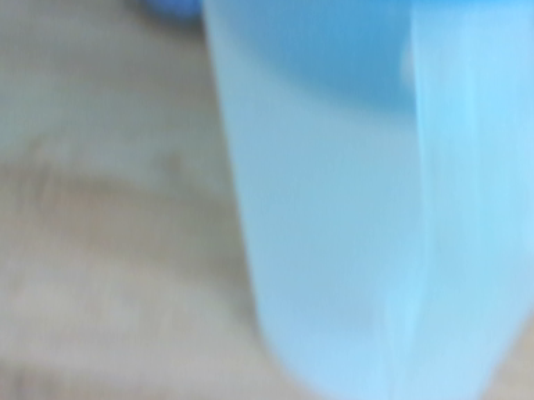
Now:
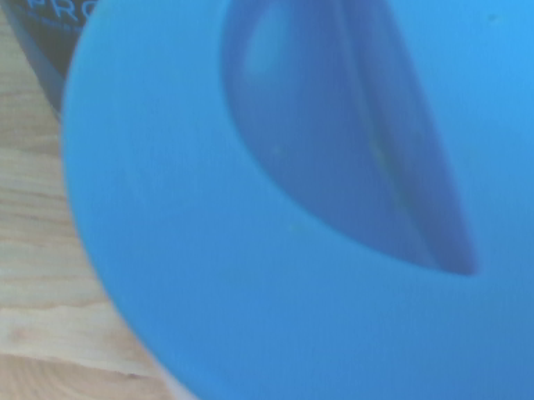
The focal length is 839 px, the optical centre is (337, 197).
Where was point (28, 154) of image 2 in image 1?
[84, 24]
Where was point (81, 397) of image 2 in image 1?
[127, 203]
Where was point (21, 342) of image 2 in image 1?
[78, 161]
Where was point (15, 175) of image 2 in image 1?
[73, 39]
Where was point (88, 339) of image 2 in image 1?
[133, 161]
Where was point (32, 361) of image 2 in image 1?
[87, 175]
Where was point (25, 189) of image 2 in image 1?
[81, 50]
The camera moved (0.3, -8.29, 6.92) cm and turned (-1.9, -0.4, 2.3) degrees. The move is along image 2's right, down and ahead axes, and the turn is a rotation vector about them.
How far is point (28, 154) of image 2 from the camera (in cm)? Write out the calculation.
Same point in image 1: (84, 24)
Lens distortion: small
Corrected for the turn = (84, 24) rotated by (1.9, 0.4, -2.3) degrees = (81, 5)
Disparity in y = 5 - 154 = -149 px
Pixels from centre = 5 - 197 = -192 px
Depth = (focal length * move down - pixels from centre * move ahead) / disparity = (839 * (-8.29) - (-192) * 6.92) / (-149) = (-6955.31 - (-1328.64)) / (-149) = -5626.67 / (-149) = 37.8 cm
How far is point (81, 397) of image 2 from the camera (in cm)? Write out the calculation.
Same point in image 1: (127, 203)
Lens distortion: small
Corrected for the turn = (127, 203) rotated by (1.9, 0.4, -2.3) degrees = (133, 183)
Disparity in y = 183 - 397 = -214 px
Pixels from centre = 183 - 197 = -14 px
Depth = (focal length * move down - pixels from centre * move ahead) / disparity = (839 * (-8.29) - (-14) * 6.92) / (-214) = (-6955.31 - (-96.88)) / (-214) = -6858.43 / (-214) = 32.0 cm
